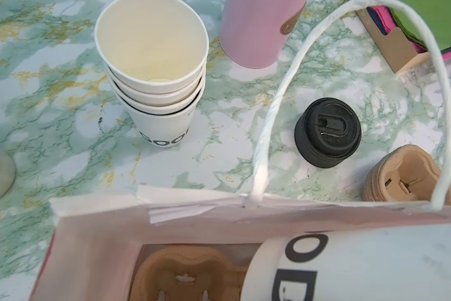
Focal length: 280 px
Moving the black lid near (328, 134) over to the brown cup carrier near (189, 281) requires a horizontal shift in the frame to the left.
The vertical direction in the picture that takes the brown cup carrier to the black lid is up.
